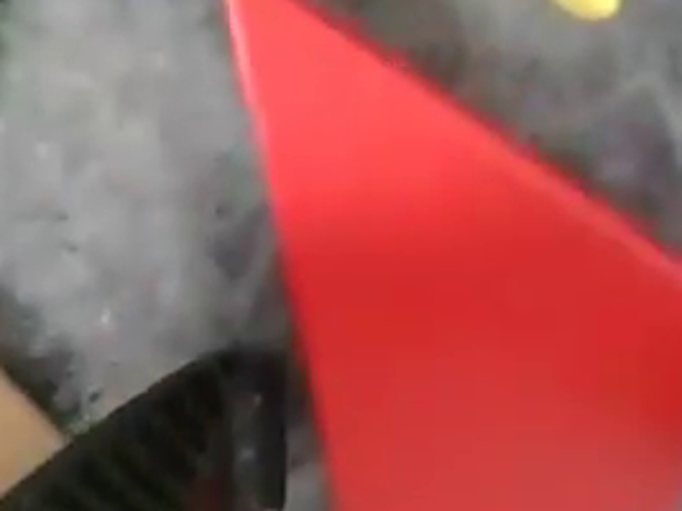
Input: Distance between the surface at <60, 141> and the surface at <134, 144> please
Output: 0.7 centimetres
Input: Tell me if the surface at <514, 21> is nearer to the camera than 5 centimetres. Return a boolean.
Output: false
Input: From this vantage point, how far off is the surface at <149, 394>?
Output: 11.0 centimetres
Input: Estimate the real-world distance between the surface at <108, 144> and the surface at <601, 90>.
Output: 4.7 centimetres
